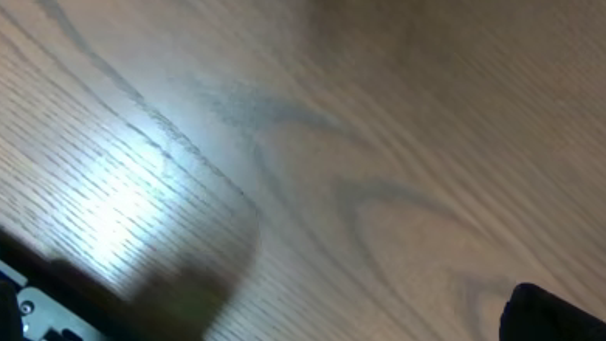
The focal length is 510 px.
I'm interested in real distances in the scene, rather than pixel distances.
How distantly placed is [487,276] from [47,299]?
0.30 meters

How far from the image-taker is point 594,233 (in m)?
0.37

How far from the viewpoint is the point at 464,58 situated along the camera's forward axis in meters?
0.33

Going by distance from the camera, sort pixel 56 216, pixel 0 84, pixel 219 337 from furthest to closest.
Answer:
1. pixel 219 337
2. pixel 56 216
3. pixel 0 84

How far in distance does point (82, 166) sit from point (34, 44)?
0.09 metres

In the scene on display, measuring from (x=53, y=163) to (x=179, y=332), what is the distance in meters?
0.15

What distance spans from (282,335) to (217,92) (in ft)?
0.59

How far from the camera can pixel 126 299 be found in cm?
35.7

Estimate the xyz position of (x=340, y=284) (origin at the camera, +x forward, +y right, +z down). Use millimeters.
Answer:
(365, 25, 80)

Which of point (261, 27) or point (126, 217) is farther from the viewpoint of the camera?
point (126, 217)

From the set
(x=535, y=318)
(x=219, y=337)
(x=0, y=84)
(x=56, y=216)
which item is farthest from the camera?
(x=219, y=337)

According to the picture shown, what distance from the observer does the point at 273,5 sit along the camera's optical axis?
12.36 inches

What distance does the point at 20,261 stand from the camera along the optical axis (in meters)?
0.34

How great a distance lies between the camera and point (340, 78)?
32.8cm

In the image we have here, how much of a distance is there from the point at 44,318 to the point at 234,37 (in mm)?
222

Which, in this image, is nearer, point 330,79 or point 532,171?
point 330,79

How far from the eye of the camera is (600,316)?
0.38 m

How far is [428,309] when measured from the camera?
37.4 cm

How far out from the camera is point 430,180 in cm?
35.0

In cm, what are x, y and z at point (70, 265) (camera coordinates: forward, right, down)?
(34.8, -16.5, 6.7)

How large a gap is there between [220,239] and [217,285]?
0.115 ft

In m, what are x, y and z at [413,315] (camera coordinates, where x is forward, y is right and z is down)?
(0.375, 0.077, 0.103)
